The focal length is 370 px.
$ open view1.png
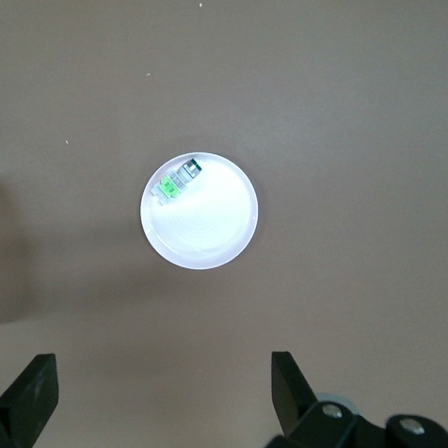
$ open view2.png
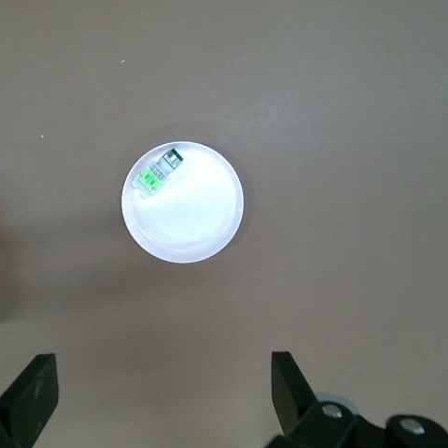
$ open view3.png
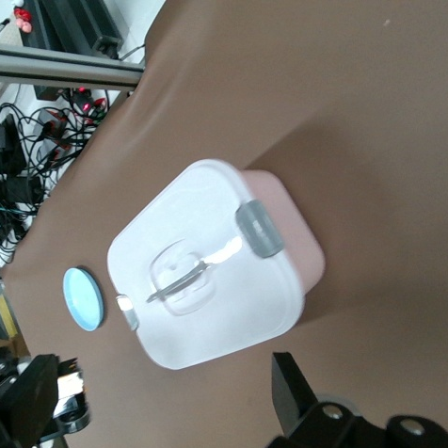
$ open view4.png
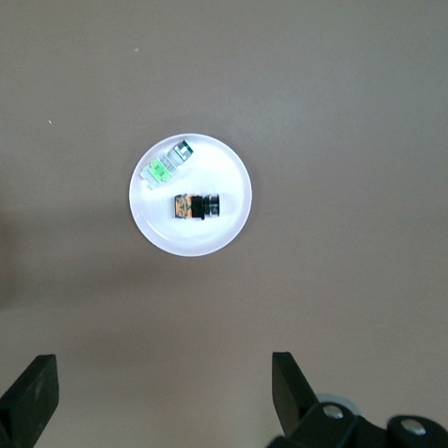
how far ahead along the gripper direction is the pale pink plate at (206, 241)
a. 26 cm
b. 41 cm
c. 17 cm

b

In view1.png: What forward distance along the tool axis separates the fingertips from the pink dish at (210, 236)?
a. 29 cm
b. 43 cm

b

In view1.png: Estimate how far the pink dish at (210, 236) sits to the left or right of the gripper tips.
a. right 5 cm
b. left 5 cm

a

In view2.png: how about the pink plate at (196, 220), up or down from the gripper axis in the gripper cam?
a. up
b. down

a

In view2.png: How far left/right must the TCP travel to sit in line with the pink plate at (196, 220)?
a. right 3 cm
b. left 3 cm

a

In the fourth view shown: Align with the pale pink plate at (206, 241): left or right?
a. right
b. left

a

